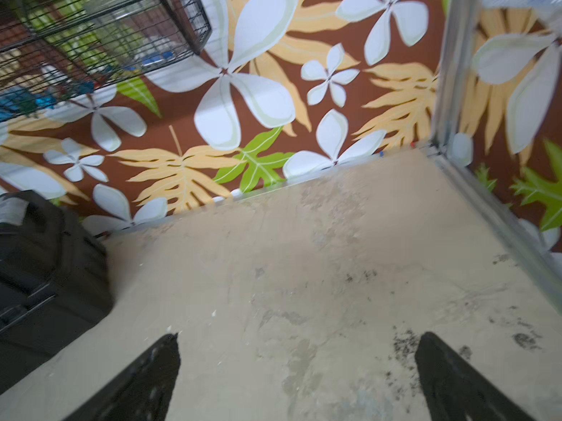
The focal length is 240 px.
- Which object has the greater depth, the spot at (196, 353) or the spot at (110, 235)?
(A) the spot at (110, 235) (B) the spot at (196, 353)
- A
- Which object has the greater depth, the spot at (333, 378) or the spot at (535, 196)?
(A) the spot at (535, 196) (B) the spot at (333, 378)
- A
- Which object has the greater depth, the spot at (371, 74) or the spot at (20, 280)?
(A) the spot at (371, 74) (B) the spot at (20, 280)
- A
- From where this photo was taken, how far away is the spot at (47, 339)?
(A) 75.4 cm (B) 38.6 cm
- B
